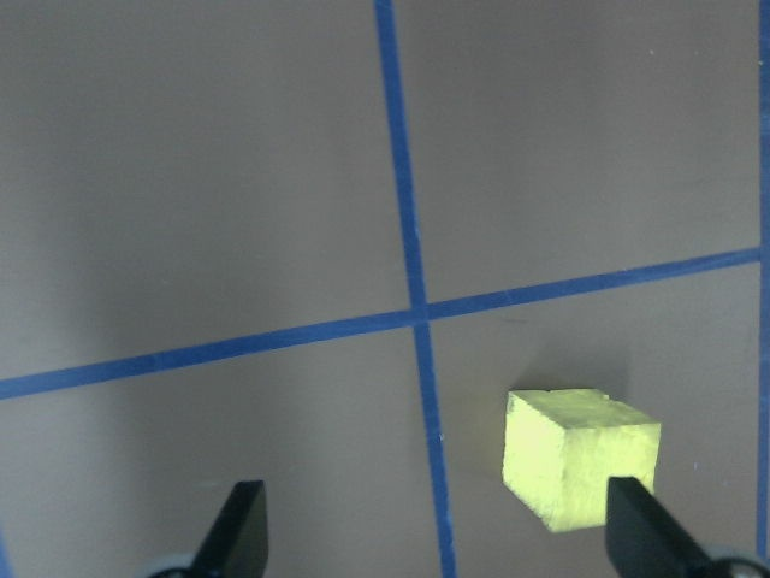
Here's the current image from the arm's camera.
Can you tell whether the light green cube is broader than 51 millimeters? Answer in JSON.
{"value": true}

